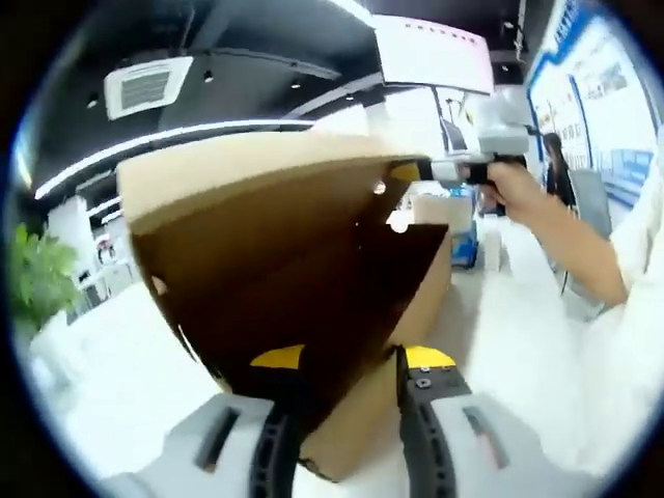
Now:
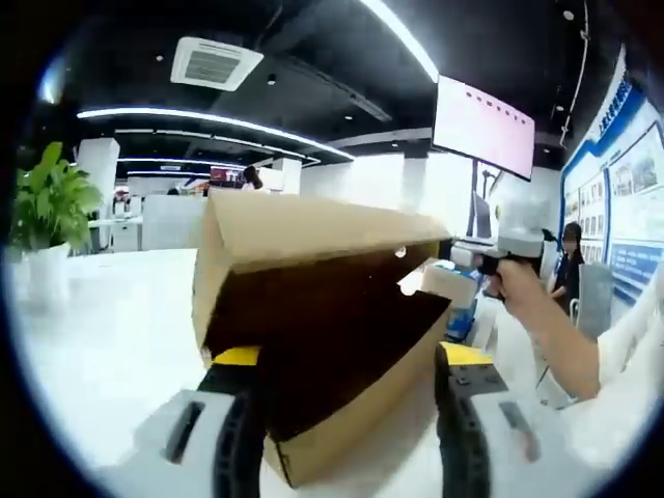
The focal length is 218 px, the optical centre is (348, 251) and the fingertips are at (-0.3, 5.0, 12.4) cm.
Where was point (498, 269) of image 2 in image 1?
[489, 175]
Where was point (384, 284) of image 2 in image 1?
[374, 229]
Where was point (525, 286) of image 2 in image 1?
[522, 188]
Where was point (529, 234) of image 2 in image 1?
[512, 129]
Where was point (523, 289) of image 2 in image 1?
[521, 192]
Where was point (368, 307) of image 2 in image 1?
[365, 257]
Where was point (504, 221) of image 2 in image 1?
[481, 123]
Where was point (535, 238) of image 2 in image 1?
[519, 132]
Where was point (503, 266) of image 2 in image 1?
[493, 170]
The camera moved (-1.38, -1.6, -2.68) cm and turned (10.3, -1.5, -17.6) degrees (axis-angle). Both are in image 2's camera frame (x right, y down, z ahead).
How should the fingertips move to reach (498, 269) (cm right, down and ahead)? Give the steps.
Same point in image 1: (489, 175)
Lens distortion: too large to triangulate
Depth ~ 22.1 cm
Right of the camera ~ 18.3 cm
Down from the camera ~ 2.2 cm
Offset = (right, down, depth) - fingertips = (18.3, 2.2, 22.1) - (-0.3, 5.0, 12.4) = (18.6, -2.8, 9.7) cm
Would the fingertips close on that exact spot? no
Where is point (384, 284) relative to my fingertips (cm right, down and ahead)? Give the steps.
Same point in image 1: (374, 229)
Lens distortion: small
Without the rotation = (374, 229) rotated by (-10.3, 1.5, 17.6) degrees = (379, 278)
Shift in y = 278 - 284 = -6 px, too small to triangulate
Depth ~ 30.9 cm
Right of the camera = (x - centre x) * depth / focal length = (384 - 348) * 30.9 / 218 = 5.1 cm
Down from the camera = (y - centre y) * depth / focal length = (284 - 251) * 30.9 / 218 = 4.7 cm
Offset = (right, down, depth) - fingertips = (5.1, 4.7, 30.9) - (-0.3, 5.0, 12.4) = (5.4, -0.3, 18.5) cm
Would the fingertips close on that exact spot? no
